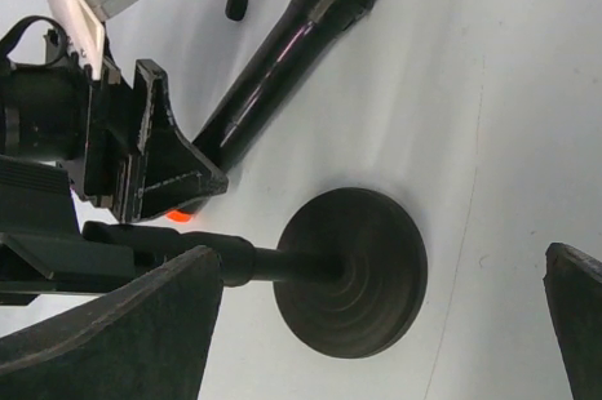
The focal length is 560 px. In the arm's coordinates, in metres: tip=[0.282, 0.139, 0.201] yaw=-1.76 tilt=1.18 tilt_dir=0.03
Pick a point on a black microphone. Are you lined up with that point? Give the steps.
Black microphone: pixel (332, 1)
Where the gripper would land if lowered vertically: (540, 291)
Gap right in the picture: about -0.113 m
Gap up in the picture: about 0.189 m
Picture right, in the arm's axes = (cos(yaw), sin(yaw)) = (cos(-1.76), sin(-1.76)) = (-0.188, -0.982)
Picture up, in the arm's axes = (-sin(yaw), cos(yaw)) = (0.982, -0.188)
Move = gap right * picture right + gap up * picture up = -0.113 * (-0.188, -0.982) + 0.189 * (0.982, -0.188) = (0.207, 0.075) m
Target = tip + move = (0.282, 0.139) + (0.207, 0.075) = (0.489, 0.214) m
Length of the move = sqrt(0.207^2 + 0.075^2) = 0.220 m
Lined up (within 0.02 m)? 0.220 >= 0.02, so no
